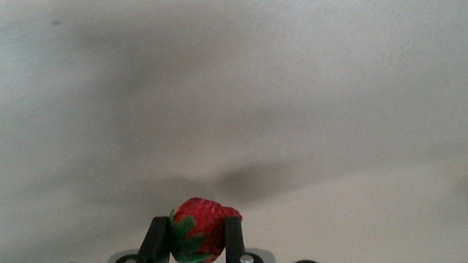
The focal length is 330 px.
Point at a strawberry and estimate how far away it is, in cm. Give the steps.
Pixel: (197, 222)
Endpoints: (178, 262), (214, 201)
Apparent span = sqrt((214 - 178)^2 + (262 - 201)^2) = 71 px
True span: about 3.2 cm
Depth = focal length * true span / apparent span = 330 * 3.2 / 71 = 14.9 cm
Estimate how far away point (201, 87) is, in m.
0.175
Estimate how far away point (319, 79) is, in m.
0.174
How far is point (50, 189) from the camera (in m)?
0.197
